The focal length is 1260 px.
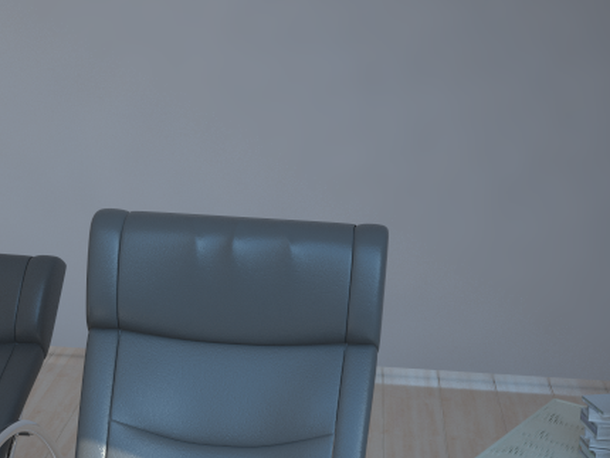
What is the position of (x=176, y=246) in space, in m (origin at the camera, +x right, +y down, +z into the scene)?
(-0.31, 0.04, 3.07)

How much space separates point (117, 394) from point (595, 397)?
143 cm

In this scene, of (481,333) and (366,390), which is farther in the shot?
(481,333)

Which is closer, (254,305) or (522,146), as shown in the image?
(254,305)

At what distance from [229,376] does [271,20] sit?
2.54 meters

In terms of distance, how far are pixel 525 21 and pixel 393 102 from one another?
2.10ft

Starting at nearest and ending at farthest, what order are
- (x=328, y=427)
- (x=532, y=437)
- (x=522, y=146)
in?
(x=328, y=427)
(x=532, y=437)
(x=522, y=146)

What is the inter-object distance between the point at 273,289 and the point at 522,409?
255 centimetres

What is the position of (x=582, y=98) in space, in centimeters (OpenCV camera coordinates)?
(117, -55, 529)

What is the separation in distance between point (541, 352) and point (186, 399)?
2871mm

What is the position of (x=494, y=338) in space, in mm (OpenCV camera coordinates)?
(841, 486, 5568)

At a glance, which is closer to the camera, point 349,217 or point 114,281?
point 114,281

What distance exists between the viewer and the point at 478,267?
549cm

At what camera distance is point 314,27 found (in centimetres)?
529

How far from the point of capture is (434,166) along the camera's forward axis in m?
5.40

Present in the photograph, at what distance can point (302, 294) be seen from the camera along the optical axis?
3057mm

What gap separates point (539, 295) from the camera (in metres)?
5.51

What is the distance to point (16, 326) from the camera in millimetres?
3693

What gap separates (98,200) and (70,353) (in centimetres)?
73

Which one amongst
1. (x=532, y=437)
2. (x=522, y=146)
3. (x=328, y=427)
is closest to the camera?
(x=328, y=427)

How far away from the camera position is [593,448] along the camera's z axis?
355cm

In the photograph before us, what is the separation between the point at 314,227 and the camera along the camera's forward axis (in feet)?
10.2

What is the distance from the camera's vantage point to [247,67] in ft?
17.5
